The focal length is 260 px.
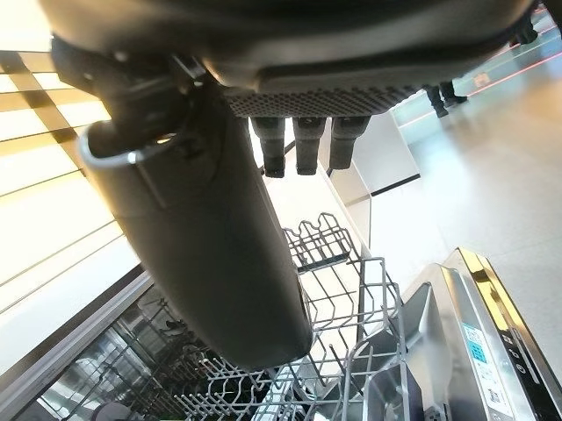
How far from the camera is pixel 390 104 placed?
7.3cm

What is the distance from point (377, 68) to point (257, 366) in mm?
88

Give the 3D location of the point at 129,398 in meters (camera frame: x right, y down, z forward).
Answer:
(-0.247, 0.294, 0.430)

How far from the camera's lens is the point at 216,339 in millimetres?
76

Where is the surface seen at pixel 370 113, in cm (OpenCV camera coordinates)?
(2.8, -3.3, 8.4)

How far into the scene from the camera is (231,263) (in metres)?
0.066

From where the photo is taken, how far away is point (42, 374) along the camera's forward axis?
0.279m

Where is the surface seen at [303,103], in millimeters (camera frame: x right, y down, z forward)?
(7, -35, 80)

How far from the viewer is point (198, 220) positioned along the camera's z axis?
0.058 m

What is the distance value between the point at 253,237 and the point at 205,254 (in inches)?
0.48

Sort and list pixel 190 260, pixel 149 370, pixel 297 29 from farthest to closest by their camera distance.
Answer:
pixel 149 370, pixel 190 260, pixel 297 29

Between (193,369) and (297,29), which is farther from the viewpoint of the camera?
(193,369)

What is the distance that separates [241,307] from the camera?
72mm

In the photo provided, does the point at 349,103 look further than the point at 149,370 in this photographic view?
No

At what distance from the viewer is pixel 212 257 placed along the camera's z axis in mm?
63

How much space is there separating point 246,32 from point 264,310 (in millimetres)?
65

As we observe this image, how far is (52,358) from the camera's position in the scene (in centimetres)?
29.2

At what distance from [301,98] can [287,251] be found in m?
0.045

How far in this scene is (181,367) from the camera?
520mm

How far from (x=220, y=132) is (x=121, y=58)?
0.020 metres

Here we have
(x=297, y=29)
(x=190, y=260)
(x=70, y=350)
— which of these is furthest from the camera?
(x=70, y=350)
